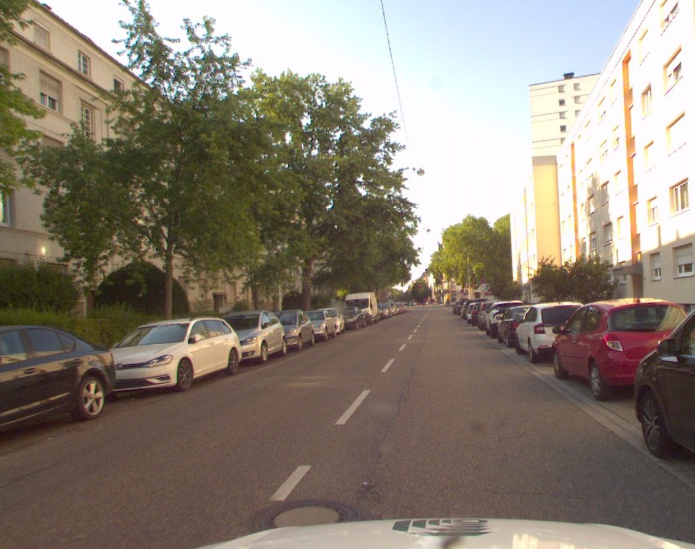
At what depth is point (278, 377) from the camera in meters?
13.6

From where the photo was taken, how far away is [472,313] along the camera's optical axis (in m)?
40.3

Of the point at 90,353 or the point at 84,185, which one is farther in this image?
the point at 84,185

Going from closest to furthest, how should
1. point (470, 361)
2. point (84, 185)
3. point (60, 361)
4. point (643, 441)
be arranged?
point (643, 441) < point (60, 361) < point (470, 361) < point (84, 185)

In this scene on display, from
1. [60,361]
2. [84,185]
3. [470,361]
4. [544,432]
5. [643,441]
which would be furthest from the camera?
[84,185]

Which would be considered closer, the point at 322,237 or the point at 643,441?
the point at 643,441

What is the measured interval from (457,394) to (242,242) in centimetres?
1512

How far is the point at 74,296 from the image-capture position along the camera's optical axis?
2188 centimetres

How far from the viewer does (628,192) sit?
31708 mm

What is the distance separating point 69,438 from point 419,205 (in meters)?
41.0

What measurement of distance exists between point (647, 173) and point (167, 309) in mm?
23423

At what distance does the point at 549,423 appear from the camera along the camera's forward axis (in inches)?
279

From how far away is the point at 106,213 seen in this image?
70.1ft

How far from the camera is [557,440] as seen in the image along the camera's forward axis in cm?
613

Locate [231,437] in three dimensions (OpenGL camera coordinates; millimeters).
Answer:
(-1351, -1959, -7239)

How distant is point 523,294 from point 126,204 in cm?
5548

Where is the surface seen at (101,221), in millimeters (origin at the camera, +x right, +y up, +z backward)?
(-8099, 1716, -21237)

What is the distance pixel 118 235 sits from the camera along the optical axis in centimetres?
2218

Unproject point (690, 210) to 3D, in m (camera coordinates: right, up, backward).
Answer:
(14.27, 2.65, -22.44)

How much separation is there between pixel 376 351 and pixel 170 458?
1348cm

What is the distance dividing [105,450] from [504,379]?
7.33 metres

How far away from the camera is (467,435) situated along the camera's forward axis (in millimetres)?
6658

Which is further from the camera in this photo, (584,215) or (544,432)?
(584,215)
